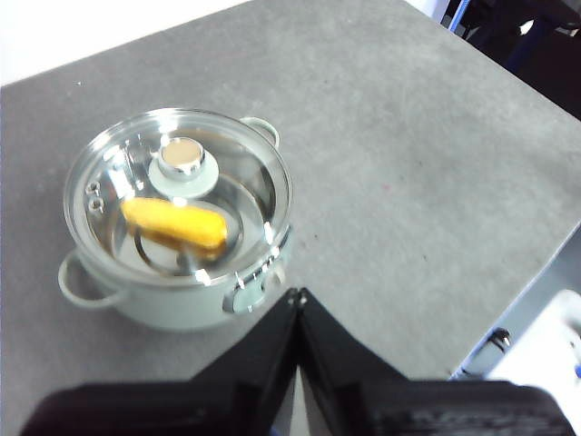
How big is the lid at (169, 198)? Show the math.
True span ~ 24.3 cm
Endpoints: (64, 198), (290, 198)
Apparent span = 290 - 64 = 226 px
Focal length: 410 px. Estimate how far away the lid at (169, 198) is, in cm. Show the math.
Distance from the camera = focal length * true span / apparent span = 410 * 24.3 / 226 = 44.1 cm
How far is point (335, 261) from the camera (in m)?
0.593
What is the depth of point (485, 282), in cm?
60.6
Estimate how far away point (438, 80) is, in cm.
85.2
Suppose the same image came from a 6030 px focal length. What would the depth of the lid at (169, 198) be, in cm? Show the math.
Distance from the camera = focal length * true span / apparent span = 6030 * 24.3 / 226 = 648.4 cm
